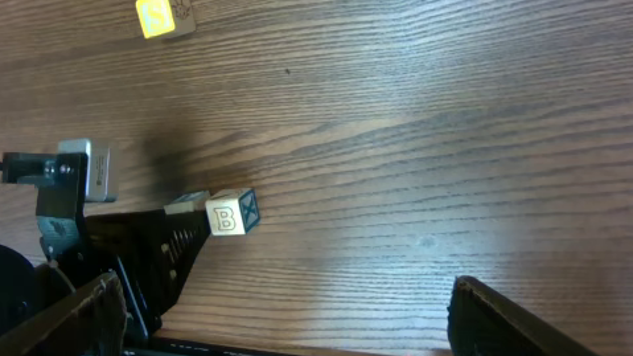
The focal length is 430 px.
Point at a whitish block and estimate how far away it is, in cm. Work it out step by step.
Pixel: (230, 207)
Opposite edges: (209, 217), (257, 207)
Size in the image = sqrt((257 - 209)^2 + (217 - 207)^2) = 49 px
Real size ≈ 3.9 cm
Depth = focal length * real size / size in the image = 430 * 3.9 / 49 = 34.2 cm
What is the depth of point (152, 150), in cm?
38.8
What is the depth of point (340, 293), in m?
0.35
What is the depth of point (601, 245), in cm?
27.3
